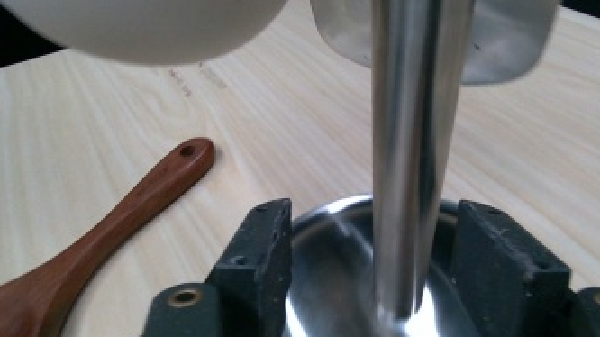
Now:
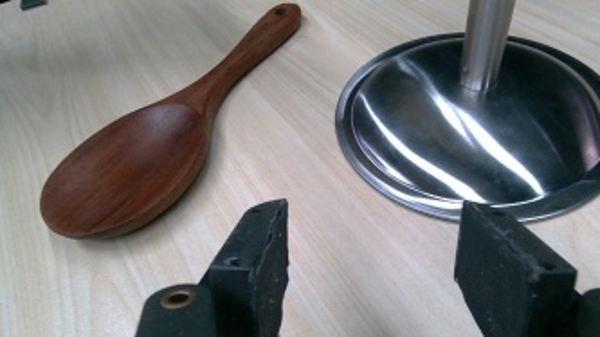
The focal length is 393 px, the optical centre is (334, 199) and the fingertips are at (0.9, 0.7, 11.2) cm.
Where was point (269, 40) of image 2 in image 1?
[165, 191]
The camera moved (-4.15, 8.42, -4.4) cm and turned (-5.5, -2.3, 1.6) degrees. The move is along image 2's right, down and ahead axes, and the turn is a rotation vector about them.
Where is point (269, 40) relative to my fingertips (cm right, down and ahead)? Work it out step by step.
Same point in image 1: (165, 191)
Lens distortion: small
Corrected for the turn = (165, 191) rotated by (5.5, 2.3, -1.6) degrees = (182, 158)
Shift in y = 158 - 40 = 118 px
Pixels from centre = 158 - 199 = -41 px
Depth = (focal length × move down - pixels from centre × move ahead) / shift = (393 × 8.42 - (-41) × (-4.4)) / 118 = (3309.06 - 180.4) / 118 = 3128.66 / 118 = 26.5 cm
Right of the camera = (x - centre x) × depth / focal length = (269 - 334) × 26.5 / 393 = -4.4 cm
Down from the camera = (y - centre y) × depth / focal length = (40 - 199) × 26.5 / 393 = -10.7 cm
Offset = (right, down, depth) - fingertips = (-4.4, -10.7, 26.5) - (0.9, 0.7, 11.2) = (-5.3, -11.4, 15.3) cm
Between the fingers? no
